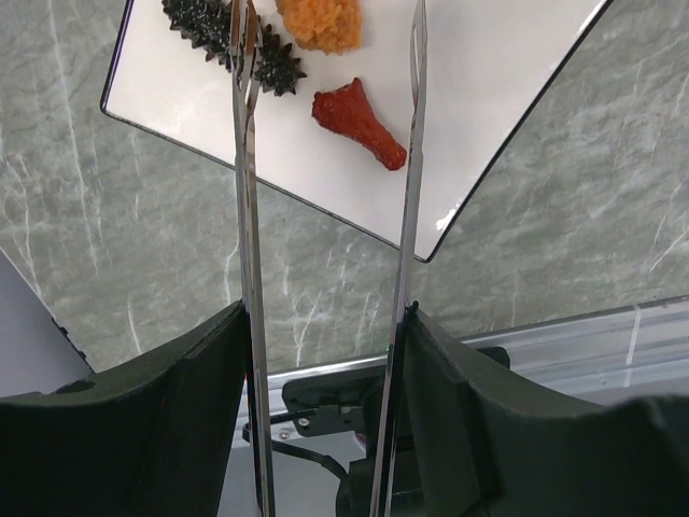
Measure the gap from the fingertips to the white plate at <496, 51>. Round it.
18 cm
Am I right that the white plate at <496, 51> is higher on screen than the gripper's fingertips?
yes
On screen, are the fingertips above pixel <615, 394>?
yes
